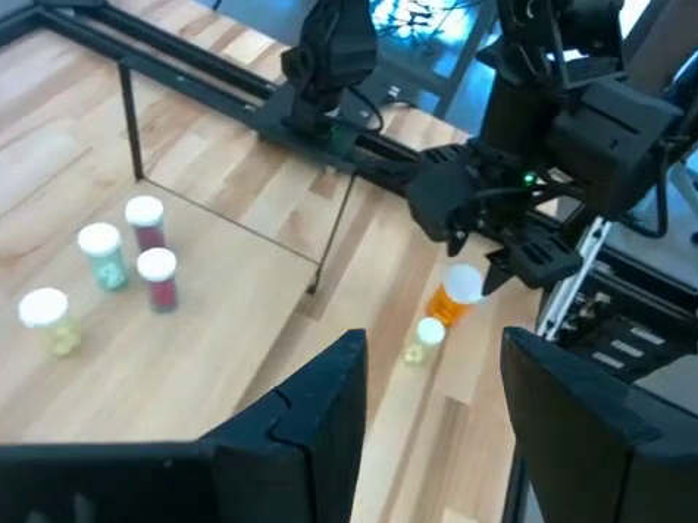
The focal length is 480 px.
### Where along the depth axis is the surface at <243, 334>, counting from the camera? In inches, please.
around 16.5 inches

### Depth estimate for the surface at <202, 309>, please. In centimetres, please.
around 42.4 centimetres

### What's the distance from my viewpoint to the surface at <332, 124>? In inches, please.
around 24.2 inches

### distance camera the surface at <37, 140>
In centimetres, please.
around 54.4 centimetres

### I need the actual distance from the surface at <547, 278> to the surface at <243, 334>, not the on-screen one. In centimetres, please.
around 25.5 centimetres

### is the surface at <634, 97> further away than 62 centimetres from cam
no

